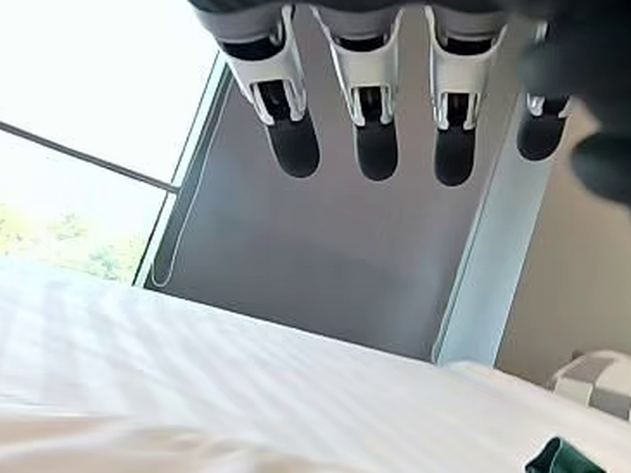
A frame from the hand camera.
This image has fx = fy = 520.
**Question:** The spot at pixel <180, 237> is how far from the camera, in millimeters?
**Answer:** 1622 millimeters

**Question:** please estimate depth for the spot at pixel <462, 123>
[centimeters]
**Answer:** 17.9 centimeters

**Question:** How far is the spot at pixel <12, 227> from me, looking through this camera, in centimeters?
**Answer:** 163.7 centimeters

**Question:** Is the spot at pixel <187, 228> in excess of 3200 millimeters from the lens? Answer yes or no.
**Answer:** no

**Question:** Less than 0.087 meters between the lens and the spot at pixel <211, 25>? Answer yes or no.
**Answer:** no

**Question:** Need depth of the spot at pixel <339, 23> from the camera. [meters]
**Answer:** 0.139 meters

